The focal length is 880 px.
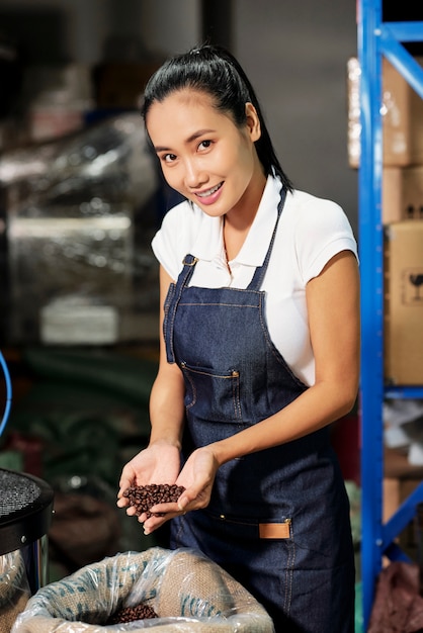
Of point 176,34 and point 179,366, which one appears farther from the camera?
point 176,34

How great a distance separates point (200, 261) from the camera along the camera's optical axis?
1.70 metres

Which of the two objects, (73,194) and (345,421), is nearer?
(345,421)

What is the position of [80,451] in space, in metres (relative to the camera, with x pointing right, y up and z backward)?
(-0.69, -0.71, -4.66)

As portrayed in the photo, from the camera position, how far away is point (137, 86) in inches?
224

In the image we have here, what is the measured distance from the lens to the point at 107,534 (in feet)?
12.9

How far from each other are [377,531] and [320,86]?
2.72m

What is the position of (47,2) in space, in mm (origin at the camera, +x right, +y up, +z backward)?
(-1117, 2133, -6008)

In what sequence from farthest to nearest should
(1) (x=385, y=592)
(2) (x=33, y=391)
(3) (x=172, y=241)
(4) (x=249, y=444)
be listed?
(2) (x=33, y=391) → (1) (x=385, y=592) → (3) (x=172, y=241) → (4) (x=249, y=444)

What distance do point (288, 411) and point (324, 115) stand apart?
3.49 meters

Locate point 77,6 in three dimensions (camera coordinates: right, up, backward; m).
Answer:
(-0.90, 2.09, -5.96)

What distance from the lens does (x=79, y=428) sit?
188 inches

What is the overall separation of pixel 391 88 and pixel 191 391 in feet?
5.18

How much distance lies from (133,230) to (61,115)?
0.90 m

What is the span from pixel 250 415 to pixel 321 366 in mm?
185

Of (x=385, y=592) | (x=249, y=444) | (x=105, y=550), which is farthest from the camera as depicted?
(x=105, y=550)

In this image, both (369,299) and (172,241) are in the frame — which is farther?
(369,299)

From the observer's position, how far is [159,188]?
18.5 ft

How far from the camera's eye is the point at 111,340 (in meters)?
5.64

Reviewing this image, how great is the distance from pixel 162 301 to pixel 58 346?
12.9 ft

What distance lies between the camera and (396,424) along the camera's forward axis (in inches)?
125

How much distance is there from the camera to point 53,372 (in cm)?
530

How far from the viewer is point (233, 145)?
5.03ft
